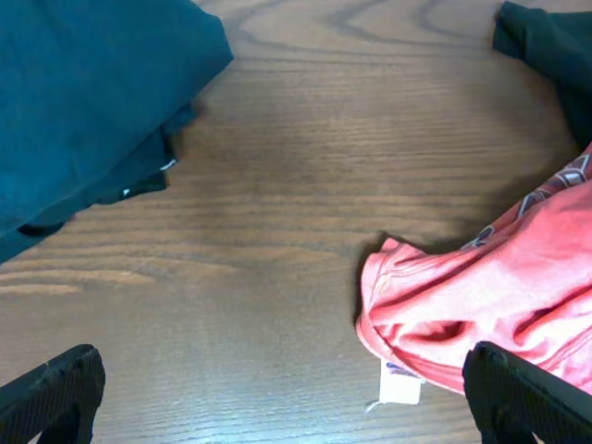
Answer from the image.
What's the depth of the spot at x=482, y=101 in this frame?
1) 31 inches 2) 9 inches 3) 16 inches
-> 3
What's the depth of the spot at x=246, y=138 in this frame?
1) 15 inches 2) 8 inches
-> 1
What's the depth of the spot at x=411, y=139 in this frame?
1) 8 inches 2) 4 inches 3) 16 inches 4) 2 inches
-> 3
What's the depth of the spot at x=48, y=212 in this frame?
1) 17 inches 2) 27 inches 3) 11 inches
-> 3
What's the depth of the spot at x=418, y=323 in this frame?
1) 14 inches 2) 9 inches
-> 1
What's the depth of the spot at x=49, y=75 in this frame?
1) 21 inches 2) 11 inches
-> 2
